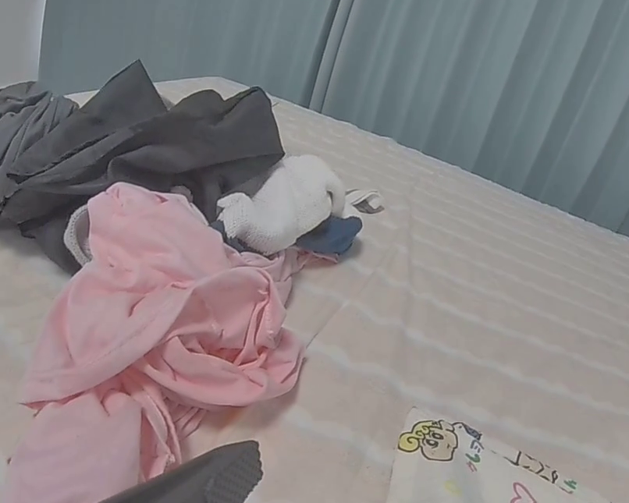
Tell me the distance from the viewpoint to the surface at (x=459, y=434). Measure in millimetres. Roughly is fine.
284 millimeters
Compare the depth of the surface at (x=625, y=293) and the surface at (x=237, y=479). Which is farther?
the surface at (x=625, y=293)
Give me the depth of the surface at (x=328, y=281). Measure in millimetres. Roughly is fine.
461 millimeters
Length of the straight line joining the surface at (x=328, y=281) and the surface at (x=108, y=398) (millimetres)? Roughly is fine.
280 millimeters
